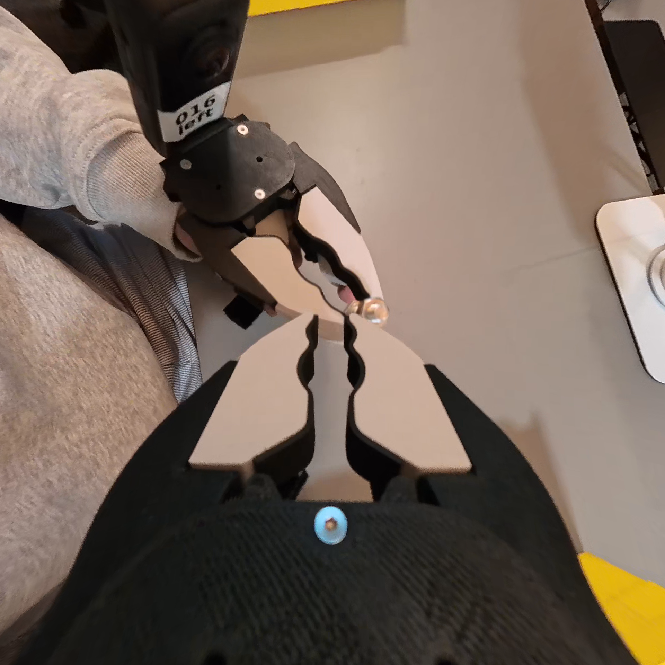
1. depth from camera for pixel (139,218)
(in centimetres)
21.6 cm.
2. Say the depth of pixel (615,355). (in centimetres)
32.4 cm.
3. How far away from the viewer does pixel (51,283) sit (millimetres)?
237 mm.
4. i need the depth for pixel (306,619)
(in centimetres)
4.0 cm.
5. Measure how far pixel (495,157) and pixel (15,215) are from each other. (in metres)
0.540 m.
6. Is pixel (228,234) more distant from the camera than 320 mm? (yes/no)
No.
